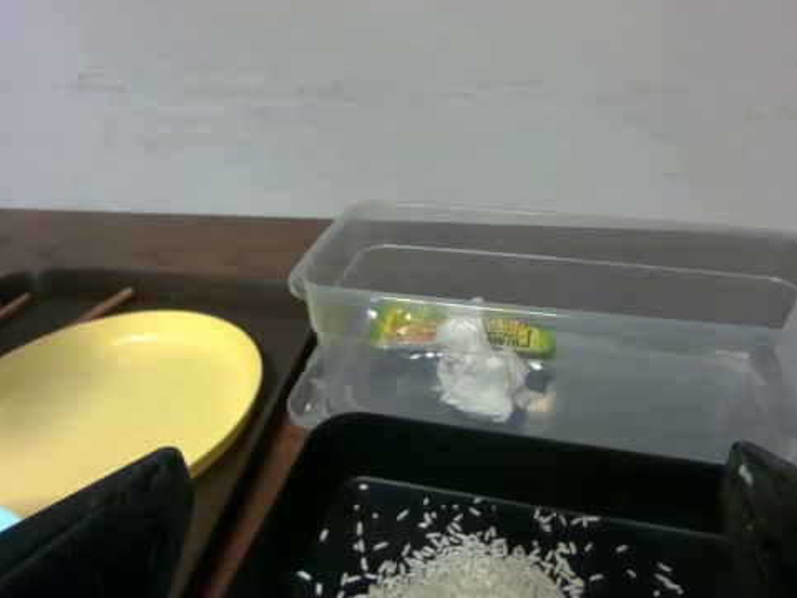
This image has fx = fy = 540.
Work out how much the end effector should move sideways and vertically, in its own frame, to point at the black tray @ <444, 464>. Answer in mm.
1 mm to the left, 127 mm down
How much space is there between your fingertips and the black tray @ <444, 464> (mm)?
196 mm
